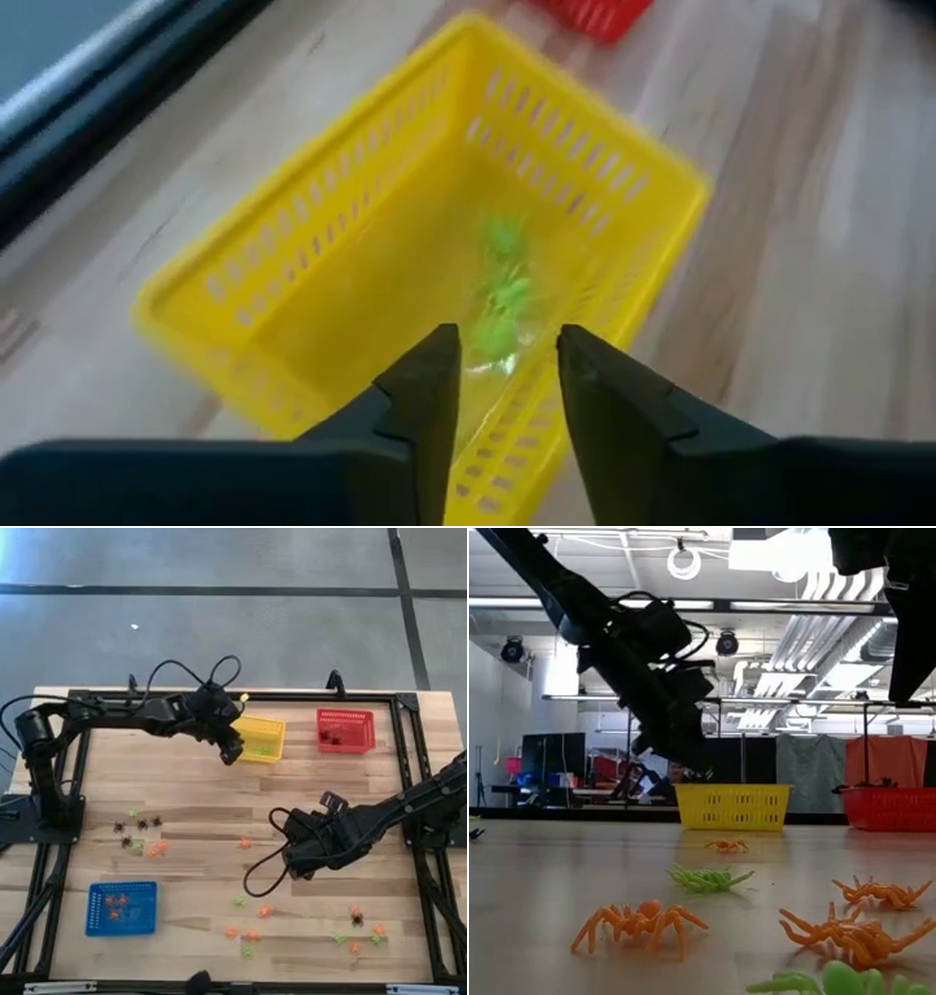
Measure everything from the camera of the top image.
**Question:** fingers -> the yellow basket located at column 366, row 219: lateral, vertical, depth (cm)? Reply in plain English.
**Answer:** To get to the yellow basket located at column 366, row 219: 5.3 cm to the left, 0.8 cm up and 8.9 cm forward.

